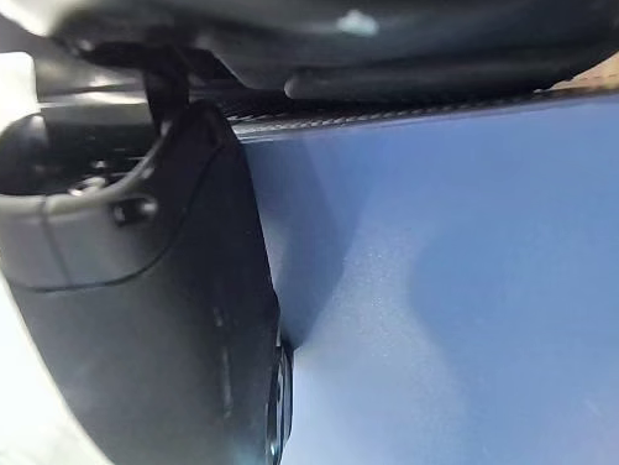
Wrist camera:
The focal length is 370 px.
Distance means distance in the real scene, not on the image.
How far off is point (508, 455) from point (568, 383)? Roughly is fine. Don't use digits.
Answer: Three centimetres
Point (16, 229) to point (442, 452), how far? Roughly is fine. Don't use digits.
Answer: Nine centimetres
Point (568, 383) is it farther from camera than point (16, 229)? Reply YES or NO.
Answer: YES
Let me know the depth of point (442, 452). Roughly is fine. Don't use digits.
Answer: Nine centimetres
